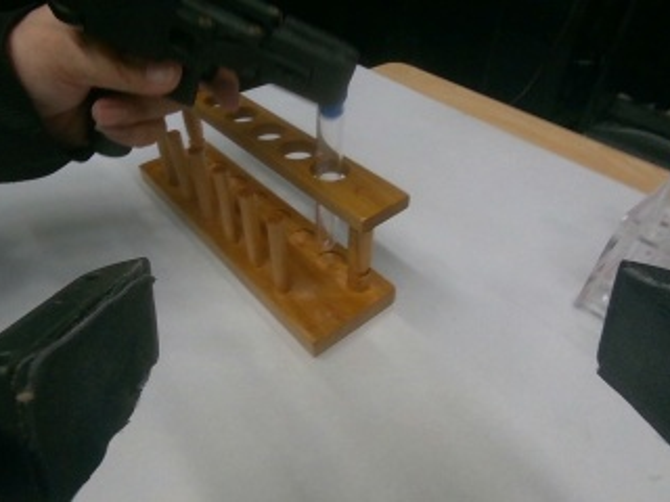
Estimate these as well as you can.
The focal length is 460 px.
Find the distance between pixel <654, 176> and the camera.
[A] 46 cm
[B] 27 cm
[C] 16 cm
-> A
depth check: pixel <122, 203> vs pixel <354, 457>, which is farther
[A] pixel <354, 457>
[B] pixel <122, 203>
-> B
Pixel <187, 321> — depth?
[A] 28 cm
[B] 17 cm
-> A
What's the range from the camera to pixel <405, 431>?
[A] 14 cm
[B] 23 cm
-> B
